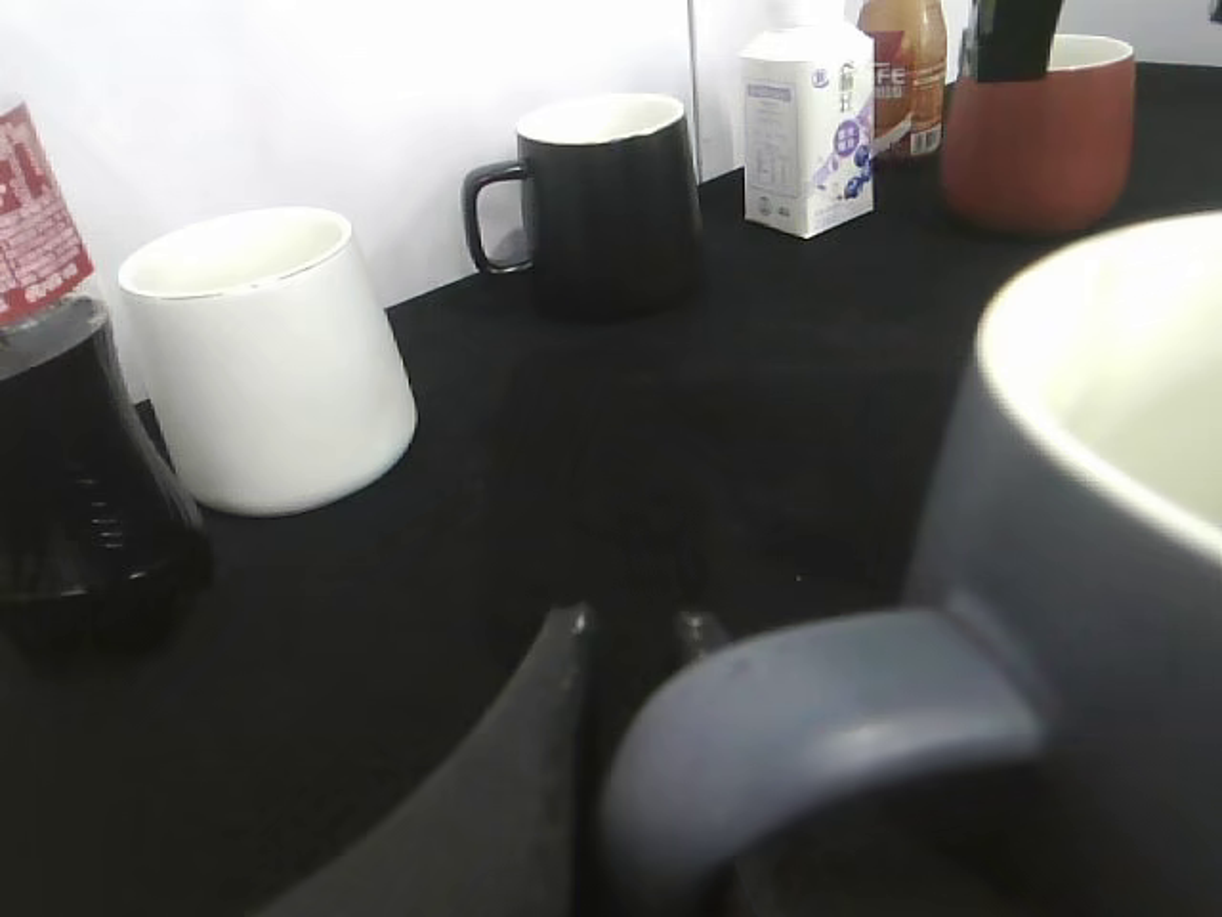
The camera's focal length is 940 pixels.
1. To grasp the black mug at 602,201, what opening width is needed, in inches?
4.3 inches
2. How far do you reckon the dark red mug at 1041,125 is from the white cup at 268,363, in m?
0.358 metres
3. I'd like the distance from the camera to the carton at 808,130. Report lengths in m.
0.475 metres
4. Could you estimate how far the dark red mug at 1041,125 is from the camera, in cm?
43.9 centimetres
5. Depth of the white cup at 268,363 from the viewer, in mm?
310 millimetres
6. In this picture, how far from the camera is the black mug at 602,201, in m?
0.419 metres
